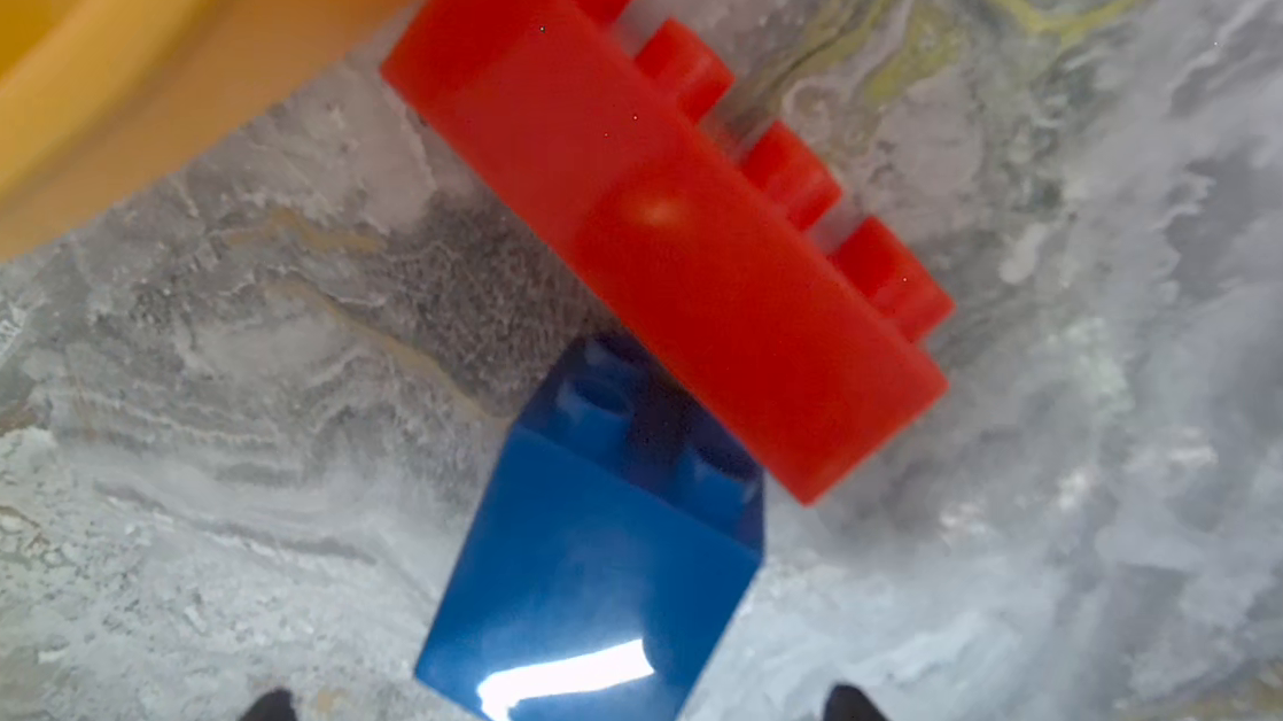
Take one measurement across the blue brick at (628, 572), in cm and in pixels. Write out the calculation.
Actual size: about 3.2 cm
Edges: (484, 494), (727, 625)
Size in the image = sqrt((727 - 484)^2 + (625 - 494)^2) = 276 px
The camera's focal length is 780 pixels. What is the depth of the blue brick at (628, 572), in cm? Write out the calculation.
Distance = focal length * actual size / size in the image = 780 * 3.2 / 276 = 9.0 cm
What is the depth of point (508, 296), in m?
0.119
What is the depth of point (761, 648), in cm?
12.3
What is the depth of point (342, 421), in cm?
13.2
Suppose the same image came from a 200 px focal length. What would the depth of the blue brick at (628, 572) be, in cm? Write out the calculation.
Distance = focal length * actual size / size in the image = 200 * 3.2 / 276 = 2.3 cm
